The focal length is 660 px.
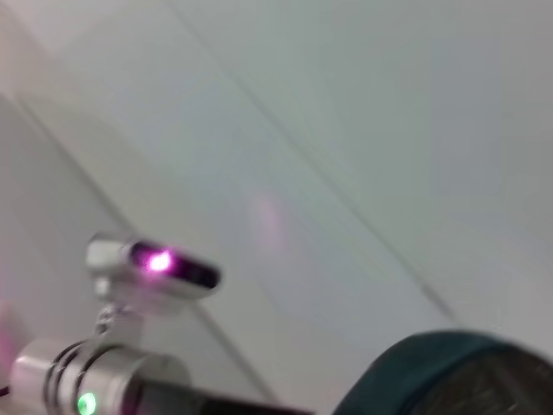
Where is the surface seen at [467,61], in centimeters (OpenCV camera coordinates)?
(14.0, -10.7, 48.3)

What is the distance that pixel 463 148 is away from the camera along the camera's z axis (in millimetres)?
536

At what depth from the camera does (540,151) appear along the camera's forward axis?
0.48 m

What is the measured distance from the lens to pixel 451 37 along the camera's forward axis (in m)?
0.48

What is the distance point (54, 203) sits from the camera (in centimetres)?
126.1

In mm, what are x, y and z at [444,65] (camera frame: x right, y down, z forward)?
(127, -108, 500)

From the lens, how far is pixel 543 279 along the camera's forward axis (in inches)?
21.76

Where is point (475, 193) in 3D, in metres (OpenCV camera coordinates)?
(0.168, -0.012, 0.556)

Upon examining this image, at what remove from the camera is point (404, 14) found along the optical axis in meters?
0.50

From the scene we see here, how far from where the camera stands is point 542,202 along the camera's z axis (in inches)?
20.03

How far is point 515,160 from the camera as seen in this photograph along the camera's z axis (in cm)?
50.4

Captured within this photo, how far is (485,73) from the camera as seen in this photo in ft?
1.57
